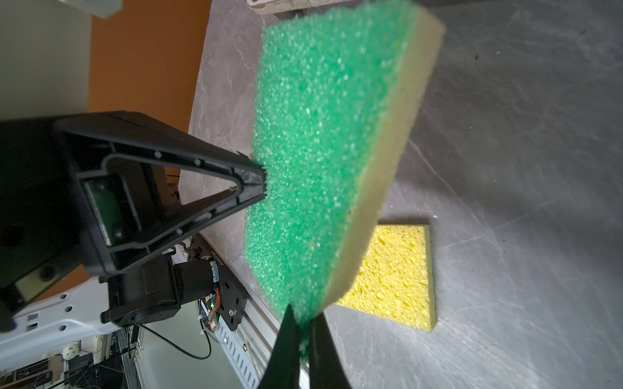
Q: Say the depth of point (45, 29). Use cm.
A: 8.6 cm
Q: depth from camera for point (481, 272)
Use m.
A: 0.163 m
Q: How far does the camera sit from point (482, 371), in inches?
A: 6.3 in
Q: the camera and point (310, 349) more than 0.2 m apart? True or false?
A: false
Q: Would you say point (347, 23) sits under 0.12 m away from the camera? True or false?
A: true
